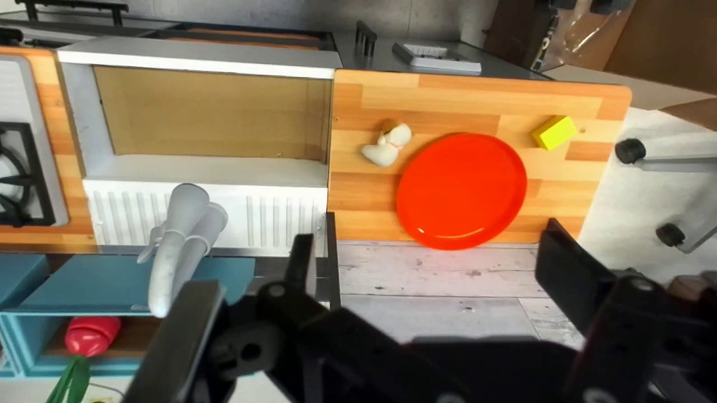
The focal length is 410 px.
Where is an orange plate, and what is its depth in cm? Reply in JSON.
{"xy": [461, 190], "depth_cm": 59.1}
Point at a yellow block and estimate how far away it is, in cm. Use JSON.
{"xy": [554, 132], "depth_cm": 55.0}
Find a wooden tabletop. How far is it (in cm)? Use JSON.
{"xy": [594, 106], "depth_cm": 55.5}
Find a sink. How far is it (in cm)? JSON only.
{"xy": [218, 168], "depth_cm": 62.1}
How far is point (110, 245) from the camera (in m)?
0.610
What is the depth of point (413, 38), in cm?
103.8
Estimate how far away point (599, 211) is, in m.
1.274
